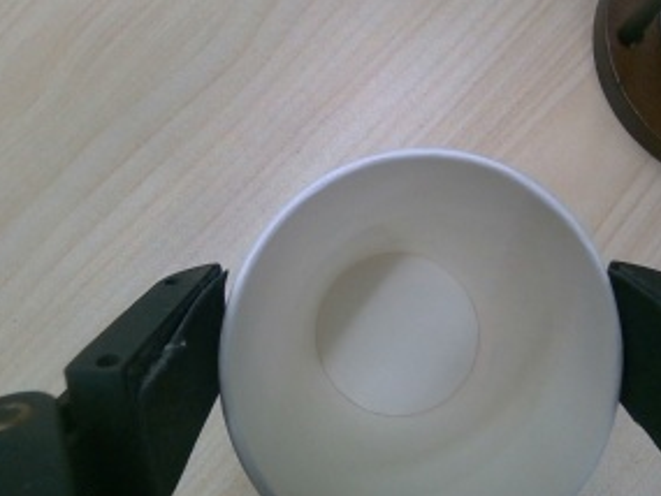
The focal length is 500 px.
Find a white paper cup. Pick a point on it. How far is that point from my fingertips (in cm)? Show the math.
Where the fingertips would meet: at (410, 288), depth ~ 11.2 cm
White paper cup: at (420, 337), depth ~ 13.8 cm
Ahead = object depth - fingertip depth = 13.8 - 11.2 = 2.6 cm
Right of the fingertips ~ 0.5 cm
Down from the fingertips ~ 1.5 cm
Straight-line distance = sqrt(ahead**2 + right**2 + down**2) = sqrt(2.6**2 + 0.5**2 + 1.5**2) = 3.0 cm
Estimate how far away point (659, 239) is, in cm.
17.1
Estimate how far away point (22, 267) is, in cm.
17.1
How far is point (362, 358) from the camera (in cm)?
13.9
